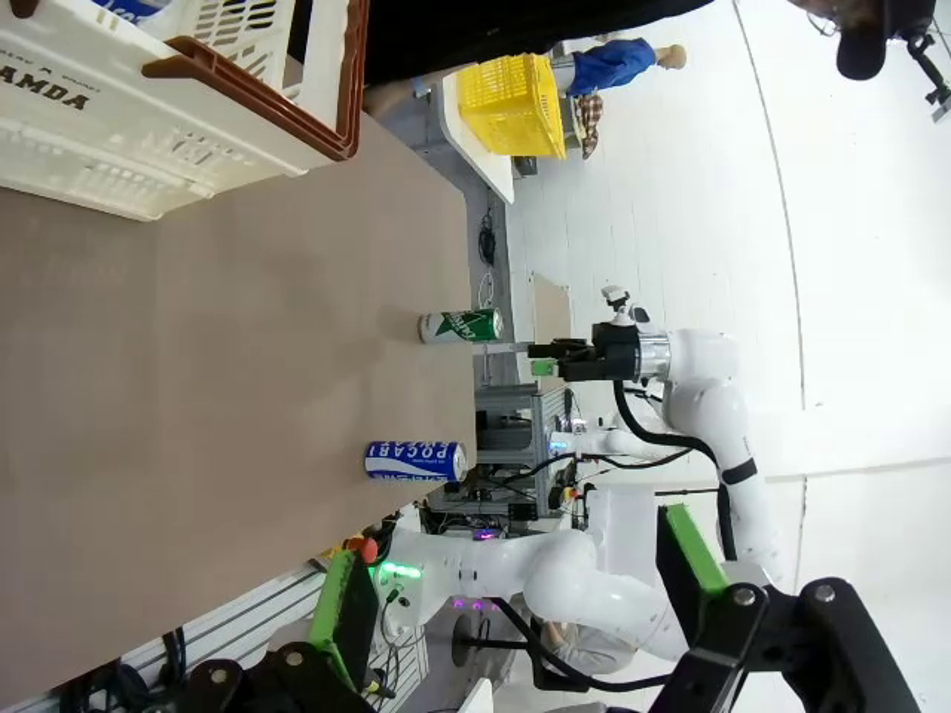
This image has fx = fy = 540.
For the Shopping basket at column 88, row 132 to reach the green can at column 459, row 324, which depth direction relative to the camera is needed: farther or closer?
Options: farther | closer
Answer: farther
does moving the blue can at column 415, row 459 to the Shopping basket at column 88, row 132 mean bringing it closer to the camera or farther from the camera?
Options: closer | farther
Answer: closer
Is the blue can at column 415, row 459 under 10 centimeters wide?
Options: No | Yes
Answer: Yes
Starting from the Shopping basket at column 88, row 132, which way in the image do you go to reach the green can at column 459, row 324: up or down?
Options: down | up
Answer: down
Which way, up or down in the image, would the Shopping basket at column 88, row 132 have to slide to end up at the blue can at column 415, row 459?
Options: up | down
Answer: down
